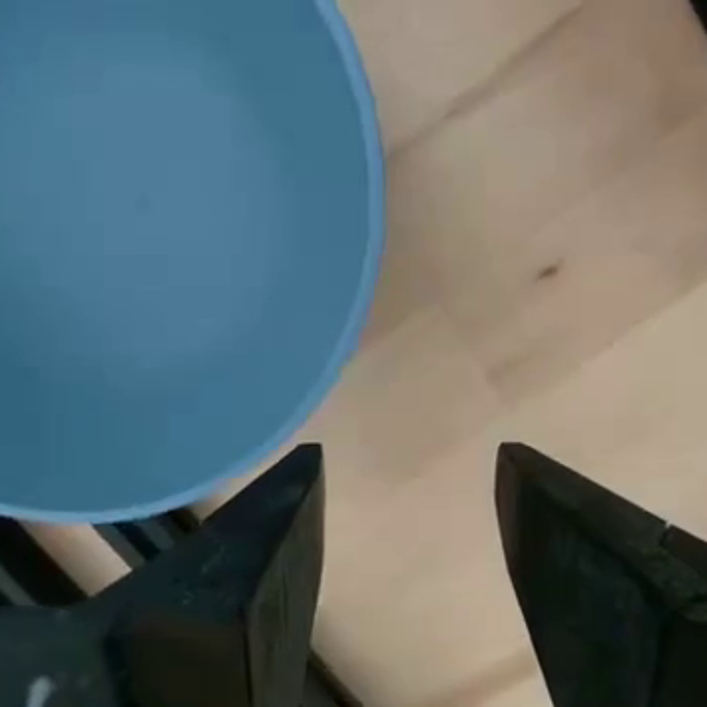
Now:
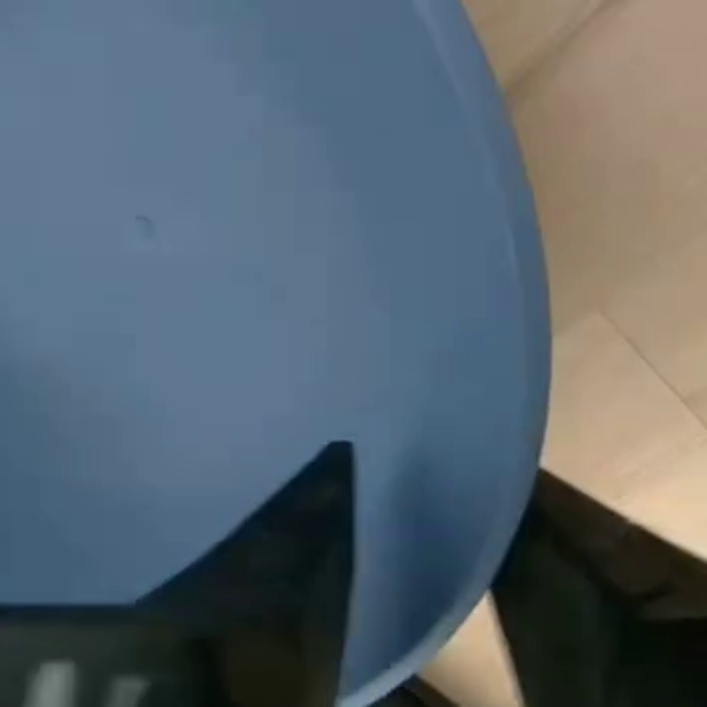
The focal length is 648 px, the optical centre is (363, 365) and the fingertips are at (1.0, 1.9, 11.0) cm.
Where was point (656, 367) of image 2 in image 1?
[471, 349]
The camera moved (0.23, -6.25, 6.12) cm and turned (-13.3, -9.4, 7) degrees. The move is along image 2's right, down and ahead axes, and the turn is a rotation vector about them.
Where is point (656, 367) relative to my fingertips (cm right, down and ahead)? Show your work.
In image 1: (471, 349)
Lens distortion: small
With the camera's turn undone = (471, 349) rotated by (13.3, 9.4, -7) degrees = (578, 170)
Disparity in y = 170 − 367 = -197 px
Pixels from centre = 170 − 365 = -195 px
Depth = (focal length × move down − pixels from centre × move ahead) / disparity = (648 × (-6.25) − (-195) × 6.12) / (-197) = (-4050 − (-1193.4)) / (-197) = -2856.6 / (-197) = 14.5 cm
Right of the camera = (x − centre x) × depth / focal length = (656 − 363) × 14.5 / 648 = 6.6 cm
Down from the camera = (y − centre y) × depth / focal length = (367 − 365) × 14.5 / 648 = 0.0 cm
Offset = (right, down, depth) − fingertips = (6.6, 0.0, 14.5) − (1.0, 1.9, 11.0) = (5.6, -1.9, 3.5) cm
Is that point where the fingertips would close? no
